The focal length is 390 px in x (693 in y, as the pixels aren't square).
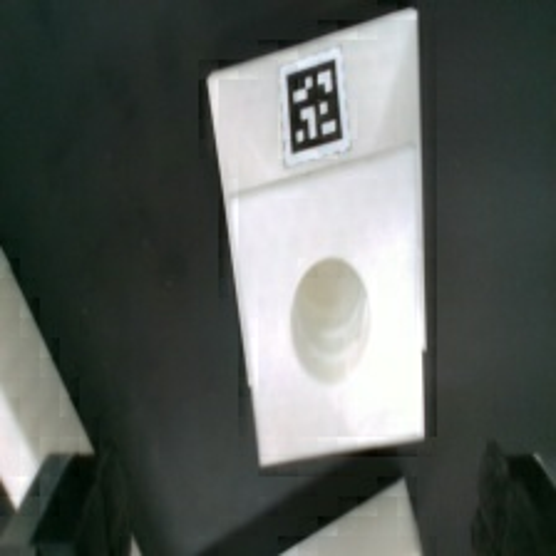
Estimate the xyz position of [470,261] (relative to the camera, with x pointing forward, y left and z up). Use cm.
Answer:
(18.0, -8.6, 0.3)

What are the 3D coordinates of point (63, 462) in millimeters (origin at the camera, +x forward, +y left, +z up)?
(76, 42, -21)

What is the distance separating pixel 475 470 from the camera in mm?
205

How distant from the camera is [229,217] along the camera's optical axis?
11.8 cm

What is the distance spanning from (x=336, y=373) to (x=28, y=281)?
159mm

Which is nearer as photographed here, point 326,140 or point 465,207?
point 326,140

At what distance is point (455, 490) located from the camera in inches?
8.21

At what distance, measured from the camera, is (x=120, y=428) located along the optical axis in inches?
8.34

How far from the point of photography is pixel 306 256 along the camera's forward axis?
0.12 meters

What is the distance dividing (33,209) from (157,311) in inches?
2.48

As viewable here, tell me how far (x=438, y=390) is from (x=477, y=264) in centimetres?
4.0

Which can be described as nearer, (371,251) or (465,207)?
(371,251)

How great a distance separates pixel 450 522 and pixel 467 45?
140mm

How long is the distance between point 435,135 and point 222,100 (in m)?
0.09

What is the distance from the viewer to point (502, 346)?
18.8 cm

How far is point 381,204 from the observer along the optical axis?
0.376ft

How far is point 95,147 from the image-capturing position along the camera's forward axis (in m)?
0.18

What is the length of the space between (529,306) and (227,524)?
0.17m

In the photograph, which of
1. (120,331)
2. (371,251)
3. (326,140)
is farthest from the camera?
(120,331)

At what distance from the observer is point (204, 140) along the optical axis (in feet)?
0.57

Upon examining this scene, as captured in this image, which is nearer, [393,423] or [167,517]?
[393,423]

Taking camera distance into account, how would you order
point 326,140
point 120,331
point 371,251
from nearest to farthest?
1. point 371,251
2. point 326,140
3. point 120,331

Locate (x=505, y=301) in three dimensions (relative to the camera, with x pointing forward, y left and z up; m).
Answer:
(0.184, -0.104, -0.007)
